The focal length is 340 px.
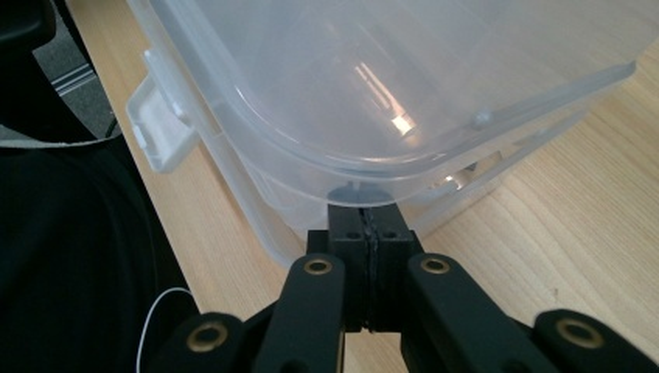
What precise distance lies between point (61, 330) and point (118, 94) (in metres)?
0.223

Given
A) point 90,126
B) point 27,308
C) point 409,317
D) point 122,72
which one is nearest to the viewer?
point 409,317

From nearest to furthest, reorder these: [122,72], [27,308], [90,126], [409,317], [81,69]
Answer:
1. [409,317]
2. [27,308]
3. [122,72]
4. [90,126]
5. [81,69]

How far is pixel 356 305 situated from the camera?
7.8 centimetres

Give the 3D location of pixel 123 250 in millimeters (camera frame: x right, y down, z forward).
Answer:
(-178, 56, 291)

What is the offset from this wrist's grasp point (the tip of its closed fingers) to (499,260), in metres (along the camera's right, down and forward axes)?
(0.112, 0.046, 0.125)

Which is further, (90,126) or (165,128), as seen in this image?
(90,126)

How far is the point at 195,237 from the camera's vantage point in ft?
0.897

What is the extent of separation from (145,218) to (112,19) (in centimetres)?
23.9

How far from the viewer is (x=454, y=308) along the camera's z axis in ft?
0.185

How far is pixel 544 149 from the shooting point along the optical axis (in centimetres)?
26.3

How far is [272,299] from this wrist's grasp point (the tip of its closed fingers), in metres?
0.163

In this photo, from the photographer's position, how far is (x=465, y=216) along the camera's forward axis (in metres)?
0.251

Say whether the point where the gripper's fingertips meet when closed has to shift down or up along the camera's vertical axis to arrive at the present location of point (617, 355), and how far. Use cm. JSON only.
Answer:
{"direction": "down", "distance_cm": 1.8}

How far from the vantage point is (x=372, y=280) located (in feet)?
0.261

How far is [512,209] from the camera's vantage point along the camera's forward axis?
25.0cm

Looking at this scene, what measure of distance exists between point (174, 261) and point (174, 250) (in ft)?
0.142

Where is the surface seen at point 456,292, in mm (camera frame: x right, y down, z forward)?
(23, 19, 60)

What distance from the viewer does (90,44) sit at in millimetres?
370

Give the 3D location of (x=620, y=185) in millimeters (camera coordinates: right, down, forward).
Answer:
(214, -1, 246)

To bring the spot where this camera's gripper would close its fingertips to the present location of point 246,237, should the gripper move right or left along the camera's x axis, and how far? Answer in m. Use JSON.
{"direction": "left", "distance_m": 0.074}

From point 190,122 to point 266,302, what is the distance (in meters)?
0.137

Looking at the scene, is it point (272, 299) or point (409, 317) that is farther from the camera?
point (272, 299)

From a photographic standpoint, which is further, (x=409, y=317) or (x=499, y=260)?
(x=499, y=260)

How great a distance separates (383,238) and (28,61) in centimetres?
51.4

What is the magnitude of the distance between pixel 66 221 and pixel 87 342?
0.104 metres

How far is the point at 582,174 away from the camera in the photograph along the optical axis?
9.94 inches
